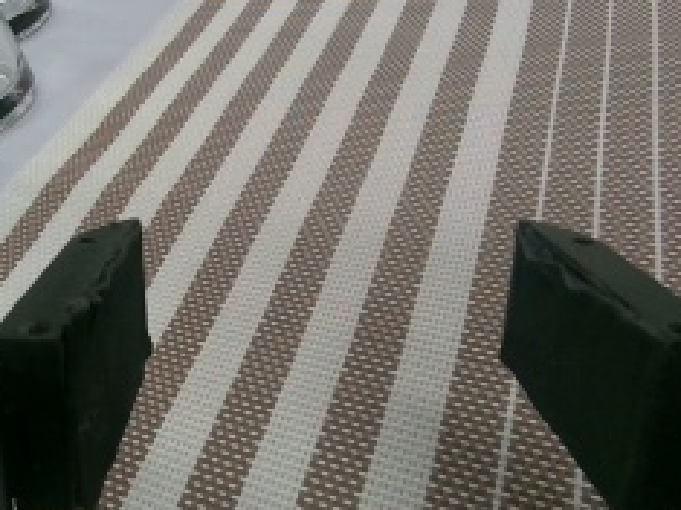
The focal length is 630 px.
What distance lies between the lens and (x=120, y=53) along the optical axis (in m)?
0.25

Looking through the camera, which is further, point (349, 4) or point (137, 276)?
point (349, 4)

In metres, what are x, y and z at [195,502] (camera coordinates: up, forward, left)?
(-0.048, 0.122, 0.028)

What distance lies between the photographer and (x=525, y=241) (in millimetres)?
93

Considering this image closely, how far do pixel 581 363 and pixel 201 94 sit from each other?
17.4 cm

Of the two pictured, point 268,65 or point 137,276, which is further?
point 268,65

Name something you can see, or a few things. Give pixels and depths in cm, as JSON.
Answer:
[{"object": "mat", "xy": [554, 68], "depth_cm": 19.9}]

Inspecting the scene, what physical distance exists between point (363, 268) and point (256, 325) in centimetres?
3.0

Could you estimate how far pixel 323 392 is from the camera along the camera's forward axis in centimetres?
13.5

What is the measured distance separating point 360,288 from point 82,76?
0.529 feet

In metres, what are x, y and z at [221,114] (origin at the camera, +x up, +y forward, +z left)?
(0.048, 0.209, 0.040)

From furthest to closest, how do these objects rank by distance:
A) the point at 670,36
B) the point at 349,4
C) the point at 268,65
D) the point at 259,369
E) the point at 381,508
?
1. the point at 349,4
2. the point at 268,65
3. the point at 670,36
4. the point at 259,369
5. the point at 381,508

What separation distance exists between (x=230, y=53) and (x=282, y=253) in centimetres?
10.8

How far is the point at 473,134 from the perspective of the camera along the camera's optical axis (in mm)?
184

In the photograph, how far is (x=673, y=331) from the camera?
6.9cm

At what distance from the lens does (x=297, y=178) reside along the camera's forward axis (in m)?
0.18

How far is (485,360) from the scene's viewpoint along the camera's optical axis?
136mm

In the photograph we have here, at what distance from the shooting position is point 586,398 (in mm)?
80
